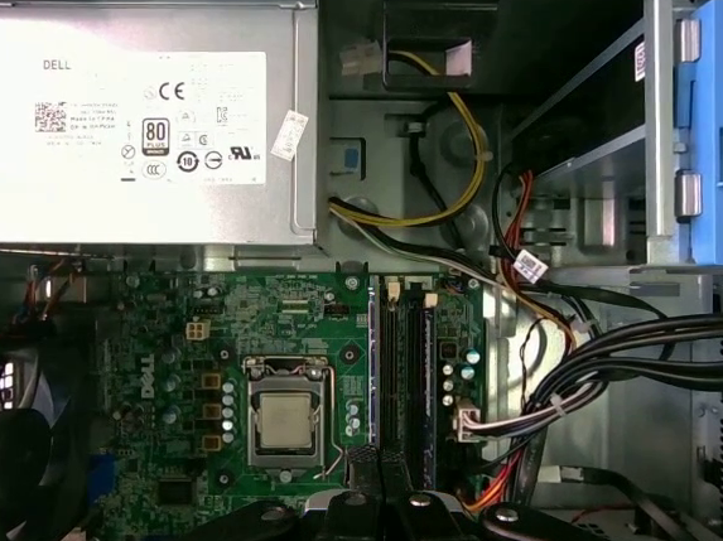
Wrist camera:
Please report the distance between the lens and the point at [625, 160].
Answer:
Close to 203 millimetres.
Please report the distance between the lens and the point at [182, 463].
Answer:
Close to 295 millimetres.
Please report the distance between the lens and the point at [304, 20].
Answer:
Close to 159 millimetres.
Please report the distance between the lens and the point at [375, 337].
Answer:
Close to 297 millimetres.
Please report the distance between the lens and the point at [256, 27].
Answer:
Close to 158 millimetres.
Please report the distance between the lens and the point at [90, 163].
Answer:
Close to 157 millimetres.
